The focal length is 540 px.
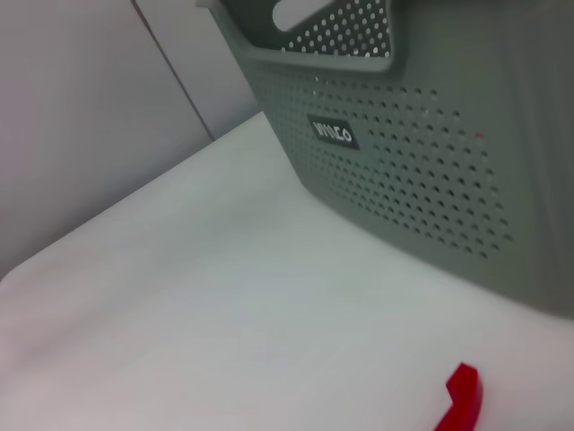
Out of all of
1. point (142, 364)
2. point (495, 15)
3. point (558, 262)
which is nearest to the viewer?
point (495, 15)

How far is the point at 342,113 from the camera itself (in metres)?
0.324

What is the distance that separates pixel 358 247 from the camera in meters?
0.419

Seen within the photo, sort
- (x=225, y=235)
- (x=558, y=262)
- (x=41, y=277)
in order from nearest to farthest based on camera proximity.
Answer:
(x=558, y=262) < (x=225, y=235) < (x=41, y=277)

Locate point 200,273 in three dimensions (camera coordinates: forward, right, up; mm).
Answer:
(488, -83, -49)

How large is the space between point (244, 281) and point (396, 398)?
18.4cm

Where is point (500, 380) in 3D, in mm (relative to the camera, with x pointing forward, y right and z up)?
(283, 107, -83)

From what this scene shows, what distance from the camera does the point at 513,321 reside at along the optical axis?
307mm

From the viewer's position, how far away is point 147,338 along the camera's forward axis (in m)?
0.446

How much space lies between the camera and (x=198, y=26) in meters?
0.709

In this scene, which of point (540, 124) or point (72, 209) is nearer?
point (540, 124)

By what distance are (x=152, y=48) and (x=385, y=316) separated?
1.647 feet

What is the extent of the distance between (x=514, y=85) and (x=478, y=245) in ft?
0.366

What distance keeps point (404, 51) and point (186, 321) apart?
0.943ft

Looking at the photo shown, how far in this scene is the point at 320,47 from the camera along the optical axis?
0.512 m

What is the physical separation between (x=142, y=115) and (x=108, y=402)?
16.54 inches

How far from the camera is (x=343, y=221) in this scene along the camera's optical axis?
0.454 meters

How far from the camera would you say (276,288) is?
42.3 centimetres

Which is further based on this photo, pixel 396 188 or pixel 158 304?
pixel 158 304

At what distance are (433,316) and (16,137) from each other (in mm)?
557

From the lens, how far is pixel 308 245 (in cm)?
44.9

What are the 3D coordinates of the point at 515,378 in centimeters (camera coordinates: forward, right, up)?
(28.0, 11.4, -8.2)

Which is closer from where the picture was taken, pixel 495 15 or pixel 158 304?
pixel 495 15
